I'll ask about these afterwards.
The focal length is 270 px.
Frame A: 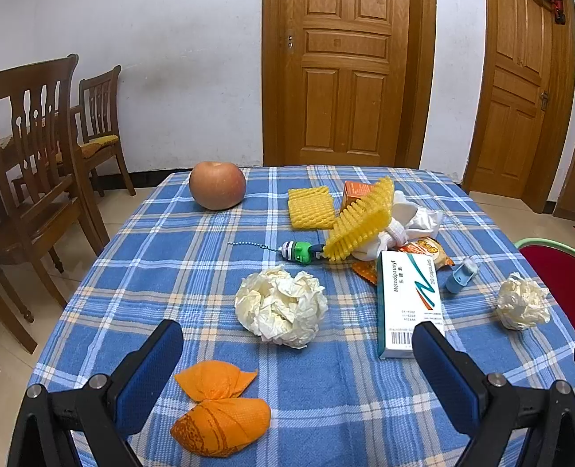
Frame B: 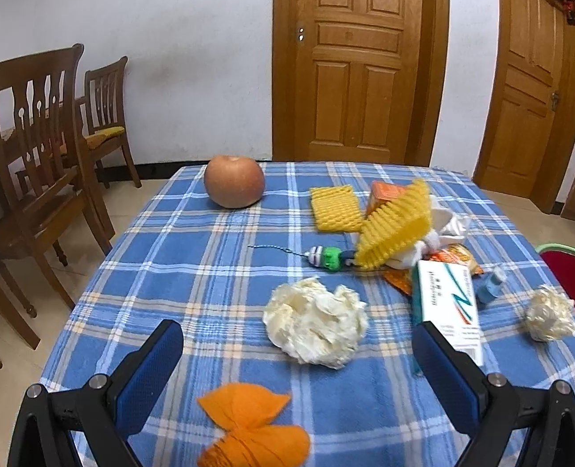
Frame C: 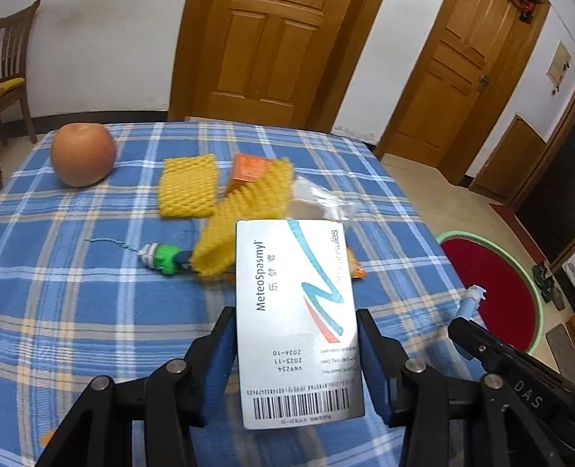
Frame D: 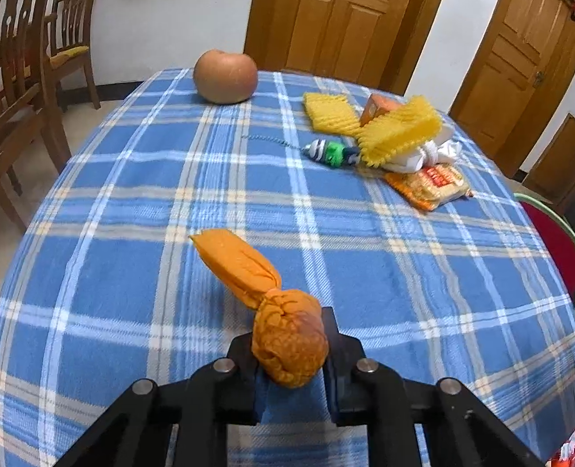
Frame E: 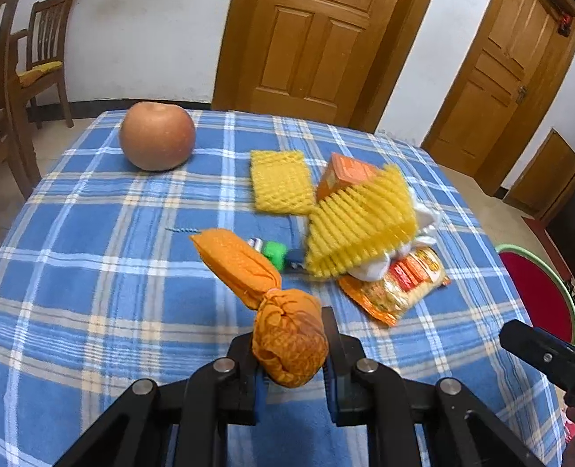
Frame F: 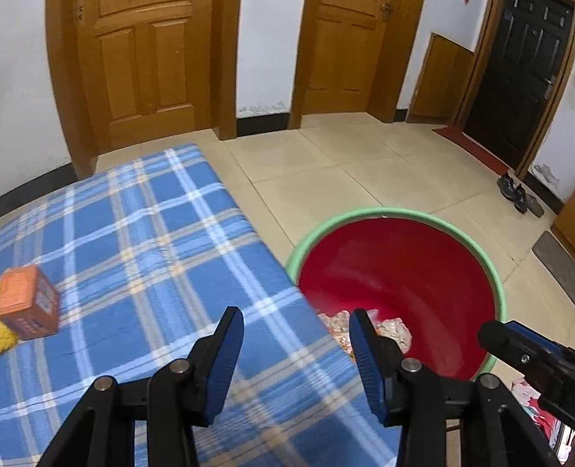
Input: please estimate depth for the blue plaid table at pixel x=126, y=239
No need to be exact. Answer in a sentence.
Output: The depth of the blue plaid table at pixel x=126, y=239 is 23 centimetres.
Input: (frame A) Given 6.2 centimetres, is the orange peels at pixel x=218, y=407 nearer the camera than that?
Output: no
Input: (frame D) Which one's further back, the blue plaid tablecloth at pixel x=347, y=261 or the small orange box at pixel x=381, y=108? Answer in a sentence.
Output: Of the blue plaid tablecloth at pixel x=347, y=261 and the small orange box at pixel x=381, y=108, the more distant from the viewpoint is the small orange box.
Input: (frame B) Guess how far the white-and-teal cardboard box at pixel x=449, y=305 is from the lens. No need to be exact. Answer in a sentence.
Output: The scene depth at the white-and-teal cardboard box at pixel x=449, y=305 is 17 centimetres.
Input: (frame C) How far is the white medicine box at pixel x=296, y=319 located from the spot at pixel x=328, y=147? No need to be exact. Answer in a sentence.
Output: The distance of the white medicine box at pixel x=296, y=319 from the spot at pixel x=328, y=147 is about 35 centimetres.
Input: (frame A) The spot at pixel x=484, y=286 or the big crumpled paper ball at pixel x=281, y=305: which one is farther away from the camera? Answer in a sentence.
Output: Of the spot at pixel x=484, y=286 and the big crumpled paper ball at pixel x=281, y=305, the more remote from the camera is the spot at pixel x=484, y=286.
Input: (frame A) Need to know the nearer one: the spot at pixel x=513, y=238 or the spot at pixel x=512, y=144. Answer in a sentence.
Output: Between the spot at pixel x=512, y=144 and the spot at pixel x=513, y=238, the nearer to the camera turns out to be the spot at pixel x=513, y=238.
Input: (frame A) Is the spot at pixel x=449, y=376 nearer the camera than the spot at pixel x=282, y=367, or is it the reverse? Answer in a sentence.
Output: Out of the spot at pixel x=449, y=376 and the spot at pixel x=282, y=367, closest to the camera is the spot at pixel x=449, y=376.
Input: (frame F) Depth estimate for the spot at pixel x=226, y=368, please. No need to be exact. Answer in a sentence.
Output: The spot at pixel x=226, y=368 lies at roughly 9 centimetres from the camera.
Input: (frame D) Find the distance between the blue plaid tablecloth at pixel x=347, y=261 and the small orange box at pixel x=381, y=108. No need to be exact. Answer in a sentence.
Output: The 3D distance between the blue plaid tablecloth at pixel x=347, y=261 and the small orange box at pixel x=381, y=108 comes to 18 centimetres.
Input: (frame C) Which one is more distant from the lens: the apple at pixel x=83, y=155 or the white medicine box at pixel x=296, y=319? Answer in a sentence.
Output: Depth comparison of the apple at pixel x=83, y=155 and the white medicine box at pixel x=296, y=319: the farther is the apple.
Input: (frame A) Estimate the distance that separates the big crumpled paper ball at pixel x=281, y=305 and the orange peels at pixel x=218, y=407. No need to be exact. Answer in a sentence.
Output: The estimated distance from the orange peels at pixel x=218, y=407 to the big crumpled paper ball at pixel x=281, y=305 is 8 centimetres.
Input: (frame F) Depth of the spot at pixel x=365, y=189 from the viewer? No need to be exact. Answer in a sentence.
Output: In camera coordinates, the spot at pixel x=365, y=189 has a depth of 130 centimetres.
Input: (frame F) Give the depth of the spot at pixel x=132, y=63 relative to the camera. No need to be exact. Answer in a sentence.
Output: The spot at pixel x=132, y=63 is at a depth of 111 centimetres.
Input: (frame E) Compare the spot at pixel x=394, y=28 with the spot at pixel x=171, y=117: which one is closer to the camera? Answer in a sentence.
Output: Of the spot at pixel x=394, y=28 and the spot at pixel x=171, y=117, nearest the camera position is the spot at pixel x=171, y=117.
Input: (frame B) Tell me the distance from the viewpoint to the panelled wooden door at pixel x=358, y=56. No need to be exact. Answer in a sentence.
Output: The distance from the camera to the panelled wooden door at pixel x=358, y=56 is 139 centimetres.
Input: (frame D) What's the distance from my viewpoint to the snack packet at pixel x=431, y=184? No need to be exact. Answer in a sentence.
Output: Measured from the camera, the snack packet at pixel x=431, y=184 is 22 centimetres away.
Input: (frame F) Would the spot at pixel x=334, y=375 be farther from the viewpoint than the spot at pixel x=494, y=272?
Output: no
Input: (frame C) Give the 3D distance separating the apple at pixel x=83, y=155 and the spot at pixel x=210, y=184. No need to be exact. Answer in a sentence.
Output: The Euclidean distance from the apple at pixel x=83, y=155 to the spot at pixel x=210, y=184 measures 13 centimetres.
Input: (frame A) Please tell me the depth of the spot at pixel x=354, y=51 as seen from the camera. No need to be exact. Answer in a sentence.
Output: The camera is separated from the spot at pixel x=354, y=51 by 140 centimetres.
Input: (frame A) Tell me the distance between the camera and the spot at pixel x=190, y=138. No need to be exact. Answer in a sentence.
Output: The depth of the spot at pixel x=190, y=138 is 159 centimetres.
